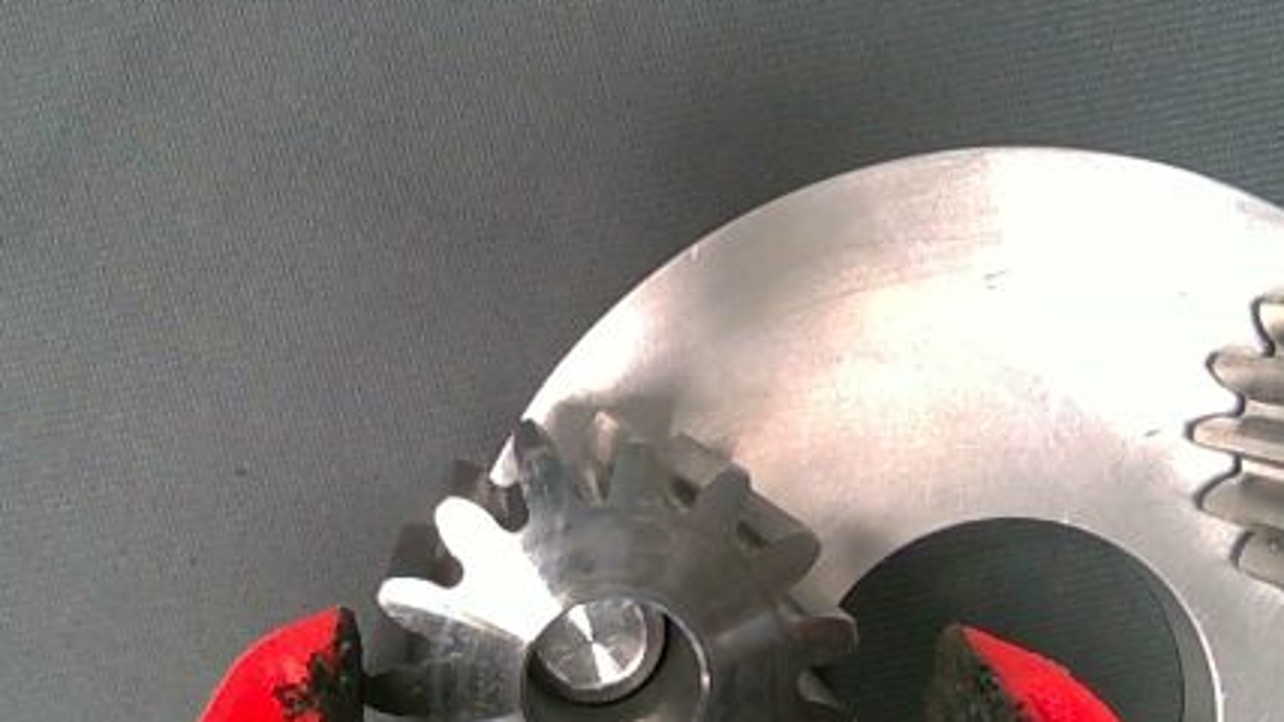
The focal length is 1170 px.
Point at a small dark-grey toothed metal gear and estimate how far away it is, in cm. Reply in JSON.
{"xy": [614, 687], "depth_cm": 9.6}
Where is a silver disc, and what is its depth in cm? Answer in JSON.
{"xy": [939, 341], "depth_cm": 13.2}
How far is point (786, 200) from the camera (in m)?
0.13
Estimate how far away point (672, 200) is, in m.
0.14
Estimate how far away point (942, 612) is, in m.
0.14
